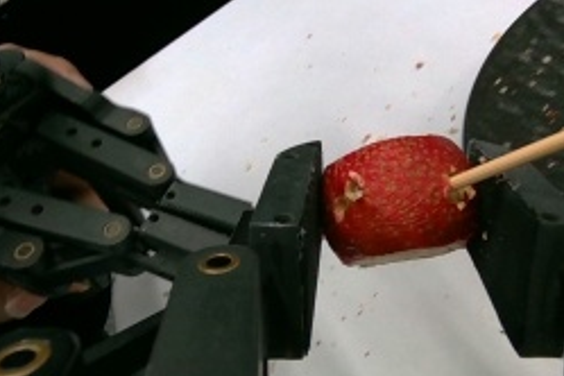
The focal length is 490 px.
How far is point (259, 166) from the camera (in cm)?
28.2
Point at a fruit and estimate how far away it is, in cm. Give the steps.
Location: (399, 218)
Endpoints: (388, 138), (406, 259)
Size in the image = sqrt((406 - 388)**2 + (259 - 138)**2) = 122 px
Real size ~ 2.2 cm
Distance = focal length * real size / size in the image = 490 * 2.2 / 122 = 8.8 cm
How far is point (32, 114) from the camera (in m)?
0.16
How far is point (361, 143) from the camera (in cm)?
25.3
